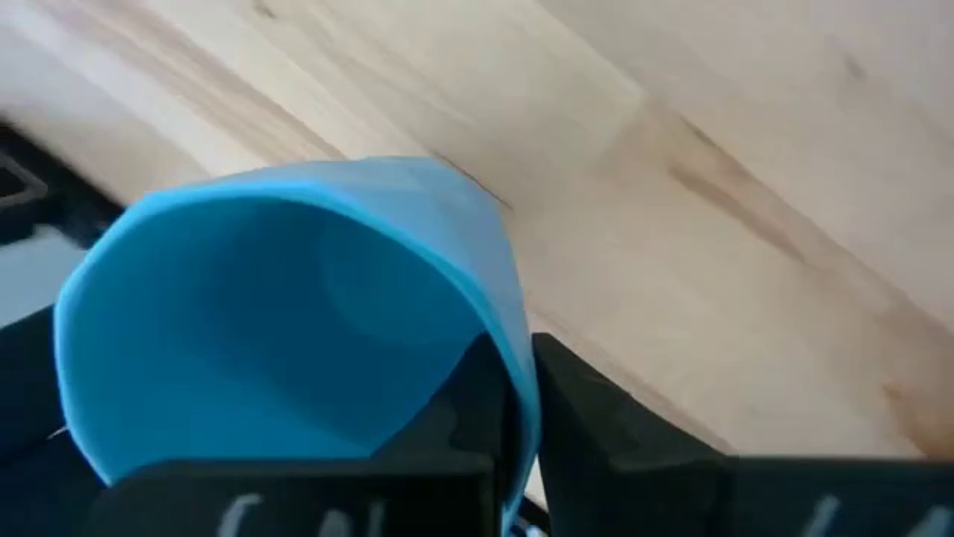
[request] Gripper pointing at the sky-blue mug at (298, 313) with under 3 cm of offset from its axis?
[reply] Nope
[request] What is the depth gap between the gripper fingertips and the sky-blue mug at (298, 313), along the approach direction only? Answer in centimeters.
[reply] 3.8 cm
